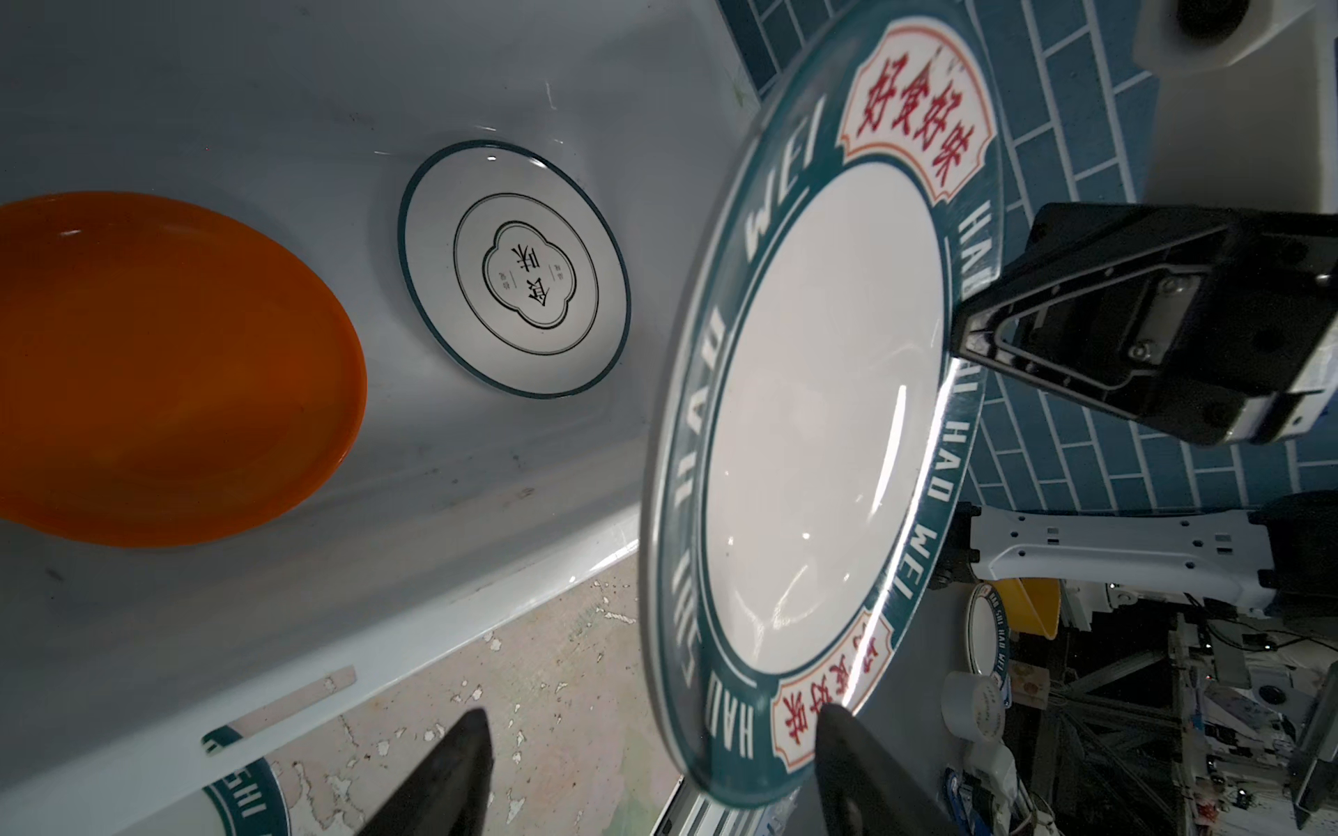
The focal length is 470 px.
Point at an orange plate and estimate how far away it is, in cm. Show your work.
Position in the image: (183, 373)
Edge pixels: (182, 202), (182, 544)
Size in pixels = 544 - 202 = 342 px
True size ≈ 14.9 cm
Depth = focal length · true size / size in pixels = 470 · 14.9 / 342 = 20.5 cm
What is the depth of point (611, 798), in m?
0.371
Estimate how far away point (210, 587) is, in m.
0.237
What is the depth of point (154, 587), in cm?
22.6
